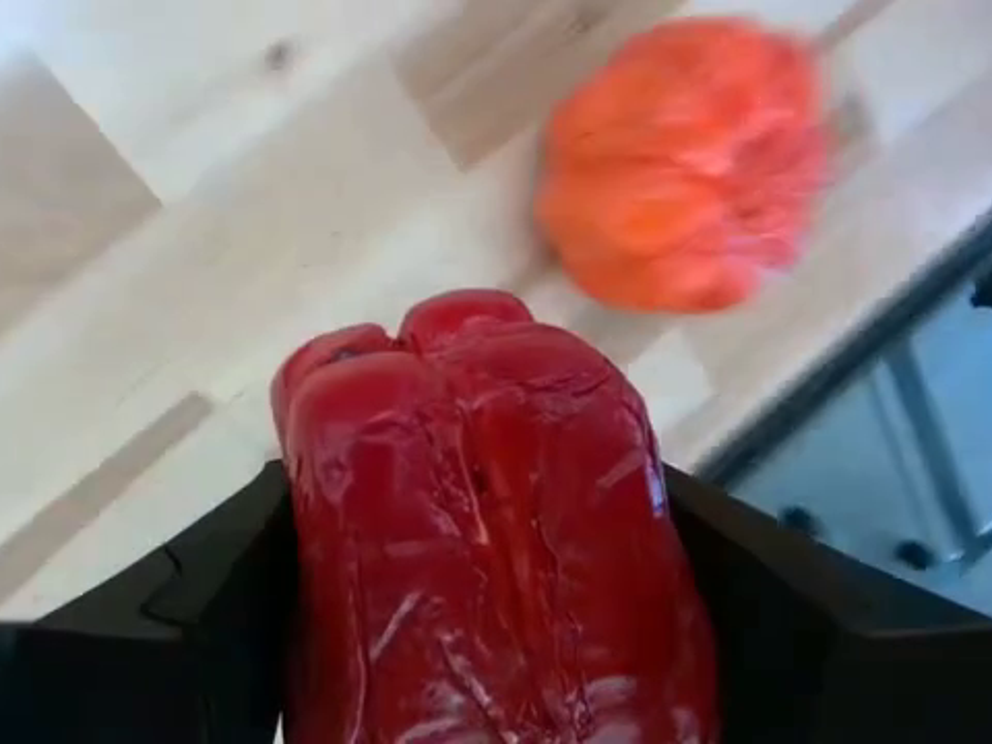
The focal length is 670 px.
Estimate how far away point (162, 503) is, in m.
0.197
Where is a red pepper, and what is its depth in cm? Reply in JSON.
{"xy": [505, 623], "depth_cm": 7.0}
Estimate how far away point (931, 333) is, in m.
0.275
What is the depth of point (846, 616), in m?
0.060
